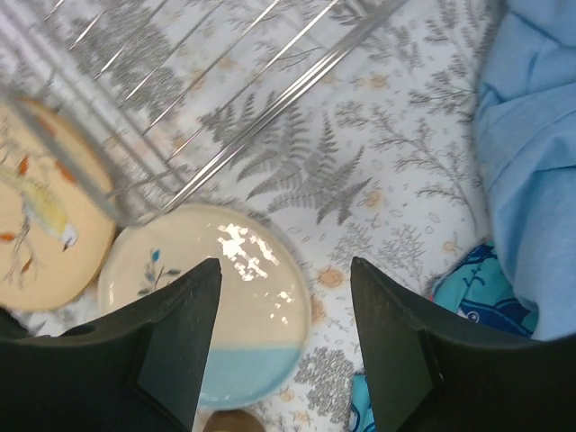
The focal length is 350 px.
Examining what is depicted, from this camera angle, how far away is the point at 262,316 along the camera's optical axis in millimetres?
334

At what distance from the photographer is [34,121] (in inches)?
12.42

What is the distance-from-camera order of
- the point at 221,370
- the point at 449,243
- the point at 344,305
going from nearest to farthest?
the point at 449,243
the point at 344,305
the point at 221,370

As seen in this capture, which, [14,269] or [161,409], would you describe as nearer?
[161,409]

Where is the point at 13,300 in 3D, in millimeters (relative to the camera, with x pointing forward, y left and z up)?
(346, 272, -80)

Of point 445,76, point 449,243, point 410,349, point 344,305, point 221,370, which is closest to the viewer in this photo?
point 410,349

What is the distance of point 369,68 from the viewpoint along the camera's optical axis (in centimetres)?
28.5

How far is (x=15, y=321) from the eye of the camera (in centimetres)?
37.9

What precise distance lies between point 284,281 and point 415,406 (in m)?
0.25

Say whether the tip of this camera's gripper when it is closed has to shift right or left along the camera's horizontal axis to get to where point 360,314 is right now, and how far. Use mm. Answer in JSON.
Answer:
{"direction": "right", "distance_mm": 27}

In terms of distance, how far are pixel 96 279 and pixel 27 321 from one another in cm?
10.4

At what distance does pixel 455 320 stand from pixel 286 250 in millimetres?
240

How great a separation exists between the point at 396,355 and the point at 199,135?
273 mm

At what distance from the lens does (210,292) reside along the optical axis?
12.7 centimetres

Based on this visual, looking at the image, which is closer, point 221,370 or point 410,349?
point 410,349

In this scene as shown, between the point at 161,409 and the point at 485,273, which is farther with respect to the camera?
the point at 485,273

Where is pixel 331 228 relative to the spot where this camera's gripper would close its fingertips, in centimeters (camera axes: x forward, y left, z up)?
(16.6, -4.0, 1.2)

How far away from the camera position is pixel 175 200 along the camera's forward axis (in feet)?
1.07

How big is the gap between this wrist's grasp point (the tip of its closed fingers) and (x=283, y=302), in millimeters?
187

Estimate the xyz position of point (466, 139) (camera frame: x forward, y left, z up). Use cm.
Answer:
(28.6, -14.5, 6.5)

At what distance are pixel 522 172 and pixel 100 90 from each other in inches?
13.64

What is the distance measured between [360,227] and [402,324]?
23.5 centimetres

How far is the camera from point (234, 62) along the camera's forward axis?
29.7 centimetres

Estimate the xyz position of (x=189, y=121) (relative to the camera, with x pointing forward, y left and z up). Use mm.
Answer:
(311, 87, 87)

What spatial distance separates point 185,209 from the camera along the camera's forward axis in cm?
32.6

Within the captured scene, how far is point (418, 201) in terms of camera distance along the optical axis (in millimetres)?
301

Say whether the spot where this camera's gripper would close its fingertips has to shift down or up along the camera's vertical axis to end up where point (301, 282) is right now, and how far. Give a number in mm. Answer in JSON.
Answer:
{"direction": "down", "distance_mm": 36}
